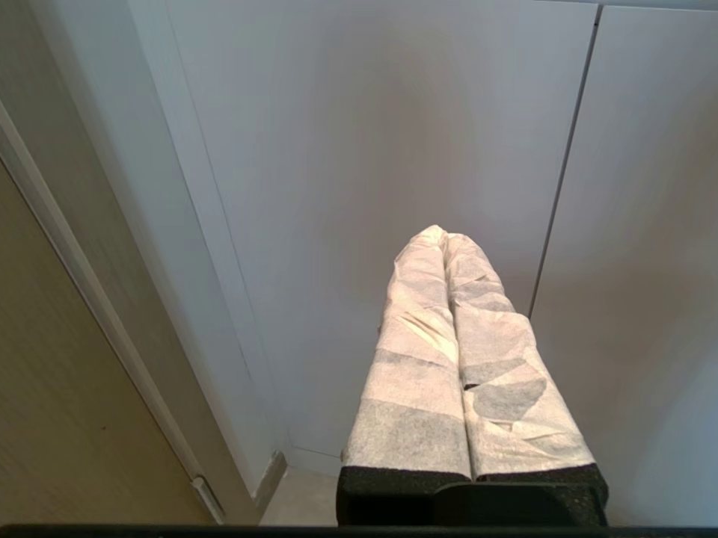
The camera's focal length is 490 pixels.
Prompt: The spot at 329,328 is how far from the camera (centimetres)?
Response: I'd say 76.9 centimetres.

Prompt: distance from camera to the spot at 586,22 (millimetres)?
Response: The camera is 410 millimetres from the spot at 586,22.

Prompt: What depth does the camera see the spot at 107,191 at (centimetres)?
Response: The spot at 107,191 sits about 54.5 centimetres away.

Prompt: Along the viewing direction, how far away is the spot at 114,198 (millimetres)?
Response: Estimated at 556 millimetres.

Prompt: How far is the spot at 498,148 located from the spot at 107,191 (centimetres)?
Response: 42.2 centimetres or so.

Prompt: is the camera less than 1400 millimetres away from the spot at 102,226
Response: Yes

